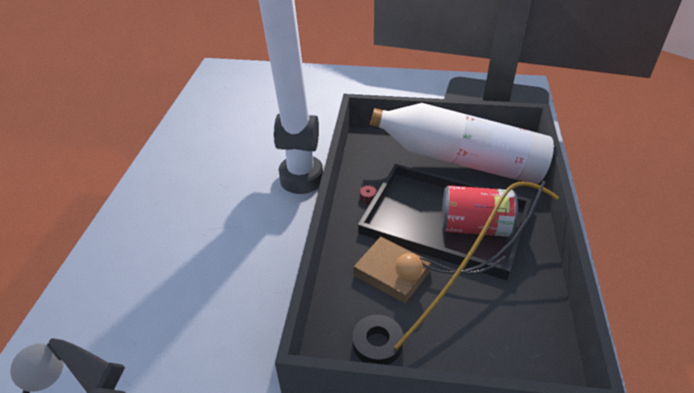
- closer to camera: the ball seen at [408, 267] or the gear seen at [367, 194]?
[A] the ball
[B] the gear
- [A] the ball
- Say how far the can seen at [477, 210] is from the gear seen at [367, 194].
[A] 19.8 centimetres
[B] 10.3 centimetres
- [A] 19.8 centimetres
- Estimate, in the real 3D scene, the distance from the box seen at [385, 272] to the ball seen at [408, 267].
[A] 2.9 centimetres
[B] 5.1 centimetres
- [B] 5.1 centimetres
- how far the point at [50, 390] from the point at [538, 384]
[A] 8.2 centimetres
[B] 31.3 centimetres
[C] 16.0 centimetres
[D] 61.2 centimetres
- [D] 61.2 centimetres
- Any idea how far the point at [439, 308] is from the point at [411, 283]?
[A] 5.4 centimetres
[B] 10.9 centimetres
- [A] 5.4 centimetres
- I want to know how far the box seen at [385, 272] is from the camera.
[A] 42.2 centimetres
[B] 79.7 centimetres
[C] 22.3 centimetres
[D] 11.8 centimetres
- [B] 79.7 centimetres
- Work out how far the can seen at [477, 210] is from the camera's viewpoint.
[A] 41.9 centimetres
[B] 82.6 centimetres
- [B] 82.6 centimetres
